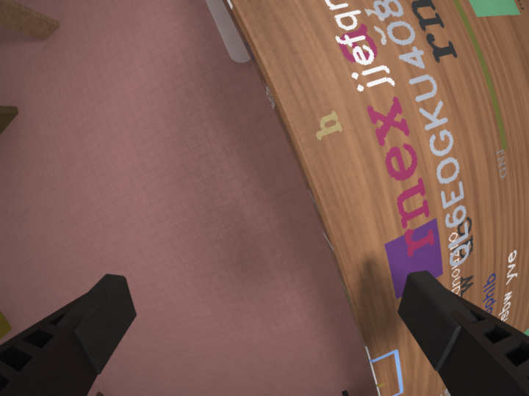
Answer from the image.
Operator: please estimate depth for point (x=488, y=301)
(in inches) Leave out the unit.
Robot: 5.2
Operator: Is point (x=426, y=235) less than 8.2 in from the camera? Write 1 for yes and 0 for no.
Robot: 1
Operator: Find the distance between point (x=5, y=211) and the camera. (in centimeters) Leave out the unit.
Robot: 92.3
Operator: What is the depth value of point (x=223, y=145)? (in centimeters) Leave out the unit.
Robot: 86.4
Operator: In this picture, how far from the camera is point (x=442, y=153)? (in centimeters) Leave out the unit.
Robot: 11.0
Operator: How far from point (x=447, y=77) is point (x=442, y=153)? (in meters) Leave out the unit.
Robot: 0.041
